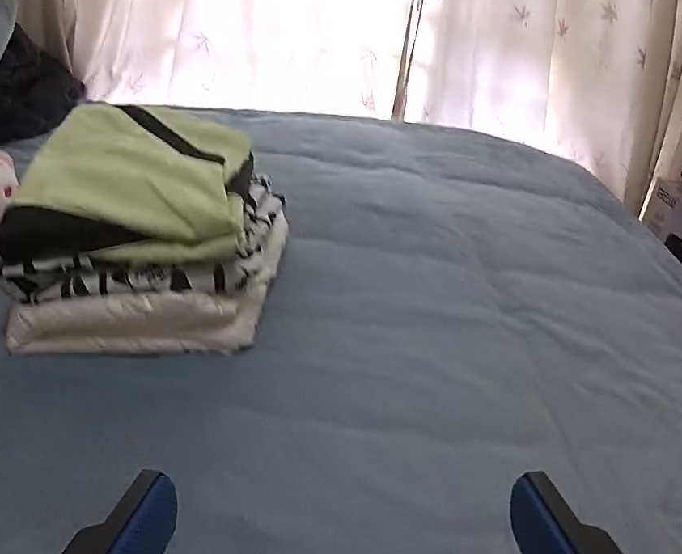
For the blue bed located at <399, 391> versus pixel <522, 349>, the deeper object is pixel <522, 349>.
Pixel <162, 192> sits 0.599 m from the camera.
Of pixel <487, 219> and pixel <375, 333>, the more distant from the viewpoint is pixel <487, 219>.
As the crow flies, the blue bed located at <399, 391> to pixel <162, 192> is 0.376 m.
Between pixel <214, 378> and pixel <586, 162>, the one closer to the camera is pixel <214, 378>.
